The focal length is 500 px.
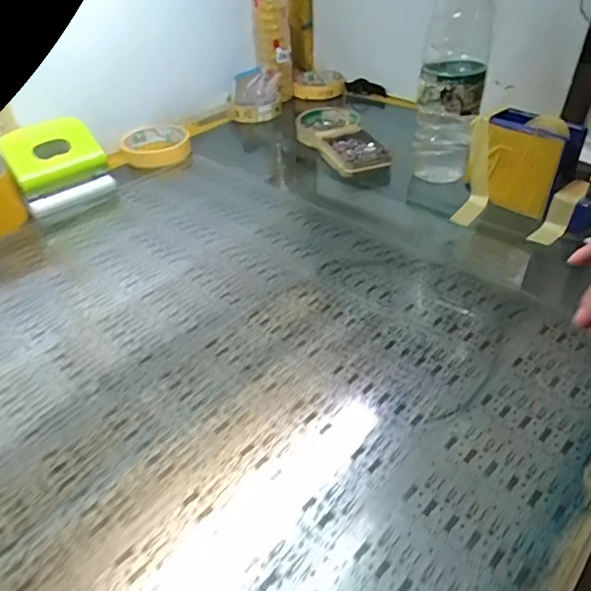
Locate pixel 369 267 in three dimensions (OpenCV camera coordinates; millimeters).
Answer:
(66, -25, 442)

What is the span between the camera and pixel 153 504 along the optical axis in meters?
0.279

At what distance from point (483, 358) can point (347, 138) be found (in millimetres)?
390

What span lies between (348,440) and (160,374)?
0.470ft

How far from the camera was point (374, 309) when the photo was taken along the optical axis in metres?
0.398

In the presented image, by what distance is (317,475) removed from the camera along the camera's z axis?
0.288 meters

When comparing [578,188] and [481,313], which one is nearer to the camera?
[481,313]

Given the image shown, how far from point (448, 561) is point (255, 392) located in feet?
0.504

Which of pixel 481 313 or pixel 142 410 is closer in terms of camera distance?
pixel 142 410

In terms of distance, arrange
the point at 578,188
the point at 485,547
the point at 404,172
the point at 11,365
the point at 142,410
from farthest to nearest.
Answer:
the point at 404,172
the point at 578,188
the point at 11,365
the point at 142,410
the point at 485,547

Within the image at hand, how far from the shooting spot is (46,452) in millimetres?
310

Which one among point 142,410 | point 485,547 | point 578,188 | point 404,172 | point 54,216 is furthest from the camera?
point 404,172

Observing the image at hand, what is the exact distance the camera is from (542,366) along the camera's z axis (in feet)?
1.130

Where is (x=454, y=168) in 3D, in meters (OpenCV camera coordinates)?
(0.181, -0.145, 0.569)

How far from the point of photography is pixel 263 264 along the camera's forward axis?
0.455 metres

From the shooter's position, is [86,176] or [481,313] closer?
[481,313]

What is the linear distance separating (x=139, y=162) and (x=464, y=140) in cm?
40.1

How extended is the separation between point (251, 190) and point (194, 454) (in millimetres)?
339

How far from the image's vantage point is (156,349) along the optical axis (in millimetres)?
376

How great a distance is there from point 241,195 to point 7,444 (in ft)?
1.133

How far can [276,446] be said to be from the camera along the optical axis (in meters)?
0.304

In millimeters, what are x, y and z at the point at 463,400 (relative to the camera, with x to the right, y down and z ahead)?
(110, 68, 323)

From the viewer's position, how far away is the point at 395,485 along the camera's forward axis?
0.921 ft
